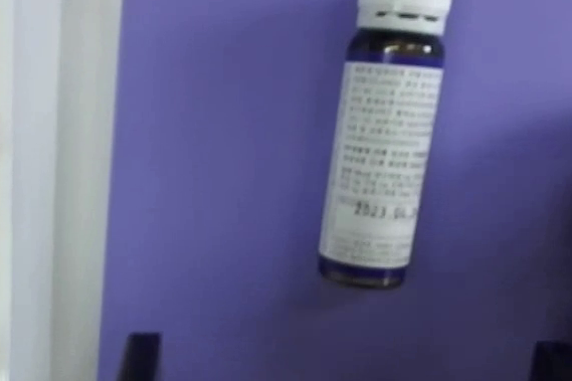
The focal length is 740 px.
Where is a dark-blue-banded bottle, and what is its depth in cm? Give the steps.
Position in the image: (397, 50)
Edges: (336, 119), (431, 133)
Size in pixels = √((431 − 336)² + (133 − 119)²) = 96 px
Actual size ≈ 2.4 cm
Depth = focal length × actual size / size in pixels = 740 × 2.4 / 96 = 18.5 cm
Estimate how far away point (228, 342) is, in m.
0.223
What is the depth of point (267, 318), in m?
0.219
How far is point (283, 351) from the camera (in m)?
0.222
